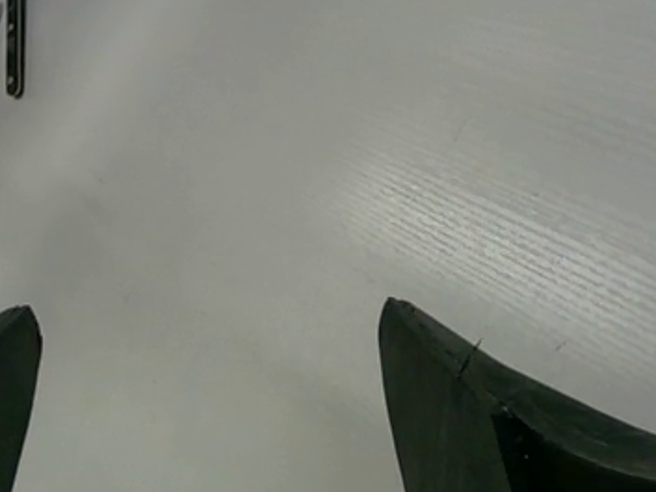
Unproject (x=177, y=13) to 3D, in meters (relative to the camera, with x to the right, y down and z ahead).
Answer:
(-0.095, -0.146, 0.449)

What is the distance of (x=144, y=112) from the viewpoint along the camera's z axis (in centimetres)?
44.5

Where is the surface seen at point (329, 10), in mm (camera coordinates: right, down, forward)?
(0, -125, 389)

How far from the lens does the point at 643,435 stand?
88 mm

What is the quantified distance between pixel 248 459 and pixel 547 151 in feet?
0.646

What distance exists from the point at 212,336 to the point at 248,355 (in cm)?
2.5

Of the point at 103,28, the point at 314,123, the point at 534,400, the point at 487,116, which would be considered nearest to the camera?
the point at 534,400

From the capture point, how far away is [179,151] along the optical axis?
42.3 centimetres

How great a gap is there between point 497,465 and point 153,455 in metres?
0.331

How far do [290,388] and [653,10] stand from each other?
0.737ft

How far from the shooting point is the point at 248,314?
1.229 ft

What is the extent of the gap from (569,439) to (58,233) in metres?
0.431

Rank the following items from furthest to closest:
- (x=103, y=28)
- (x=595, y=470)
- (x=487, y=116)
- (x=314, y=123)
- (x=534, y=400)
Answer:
(x=103, y=28) > (x=314, y=123) > (x=487, y=116) > (x=534, y=400) > (x=595, y=470)

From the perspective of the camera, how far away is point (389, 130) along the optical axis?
35.7 centimetres

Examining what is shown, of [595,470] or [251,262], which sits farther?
[251,262]

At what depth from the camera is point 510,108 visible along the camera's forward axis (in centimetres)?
32.9

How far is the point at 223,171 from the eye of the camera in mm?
402

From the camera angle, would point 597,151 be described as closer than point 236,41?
Yes

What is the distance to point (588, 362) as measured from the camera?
0.962 ft

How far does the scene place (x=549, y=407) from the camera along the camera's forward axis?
94mm

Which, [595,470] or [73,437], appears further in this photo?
[73,437]

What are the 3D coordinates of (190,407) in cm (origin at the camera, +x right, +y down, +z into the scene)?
(-7.2, 8.4, 38.1)
